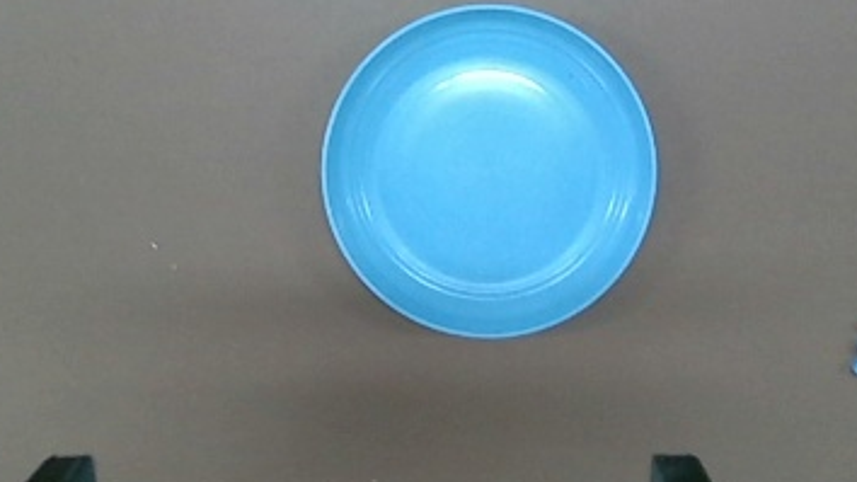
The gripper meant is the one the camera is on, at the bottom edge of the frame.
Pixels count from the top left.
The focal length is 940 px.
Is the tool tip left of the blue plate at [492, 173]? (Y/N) Y.
